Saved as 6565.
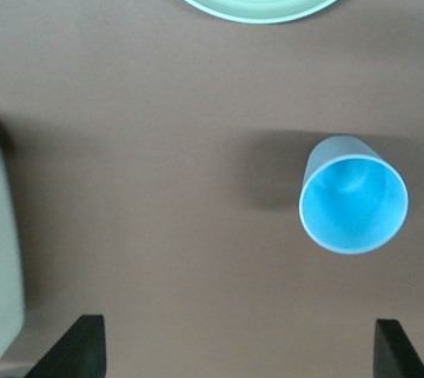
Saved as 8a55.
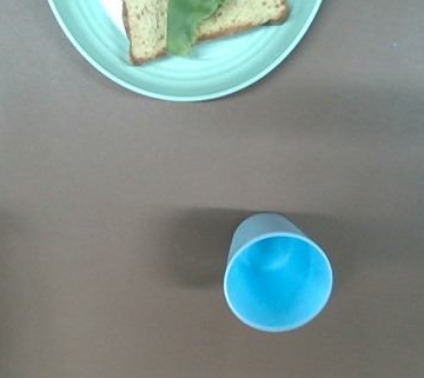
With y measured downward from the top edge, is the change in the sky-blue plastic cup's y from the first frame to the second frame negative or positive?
Positive
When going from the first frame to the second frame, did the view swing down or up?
Up
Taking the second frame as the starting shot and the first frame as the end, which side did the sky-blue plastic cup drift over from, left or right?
Left
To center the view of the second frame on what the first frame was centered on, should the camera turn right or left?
Left
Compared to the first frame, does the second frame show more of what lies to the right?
Yes
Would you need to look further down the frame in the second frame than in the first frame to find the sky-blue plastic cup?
Yes
